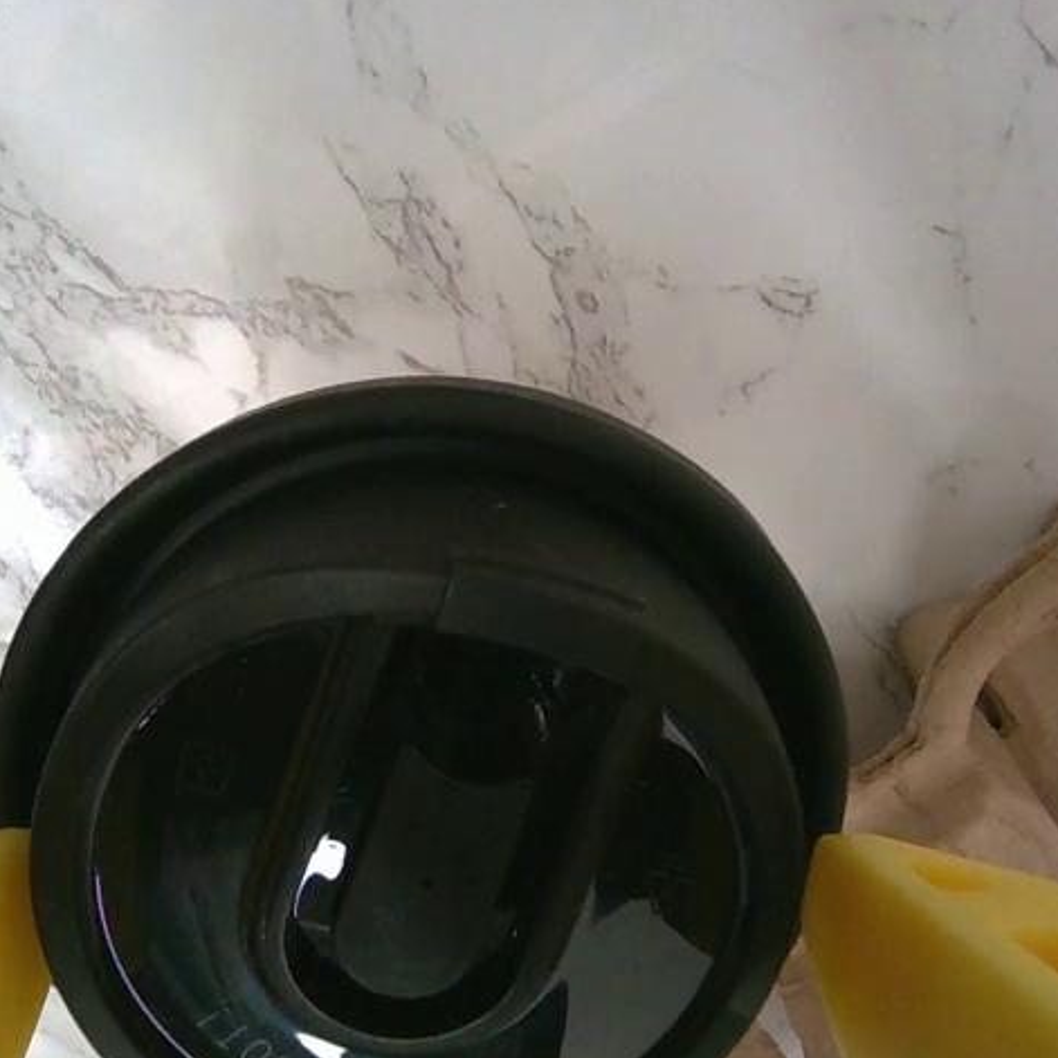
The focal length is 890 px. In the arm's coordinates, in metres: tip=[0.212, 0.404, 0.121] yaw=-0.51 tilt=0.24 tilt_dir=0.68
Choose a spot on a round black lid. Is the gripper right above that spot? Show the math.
Round black lid: pixel (427, 728)
Going straight down, the gripper lands at: (431, 874)
Gap right in the picture ~ -0.001 m
Gap up in the picture ~ 0.018 m
Picture right, in the arm's axes = (cos(yaw), sin(yaw)) = (cos(-0.51), sin(-0.51)) = (0.873, -0.488)
Picture up, in the arm's axes = (-sin(yaw), cos(yaw)) = (0.488, 0.873)
Move = gap right * picture right + gap up * picture up = -0.001 * (0.873, -0.488) + 0.018 * (0.488, 0.873) = (0.008, 0.016) m
New position = tip + move = (0.212, 0.404) + (0.008, 0.016) = (0.220, 0.420) m
Length of the move = sqrt(0.008**2 + 0.016**2) = 0.018 m
Lined up (within 0.02 m)? 0.018 < 0.02, so yes
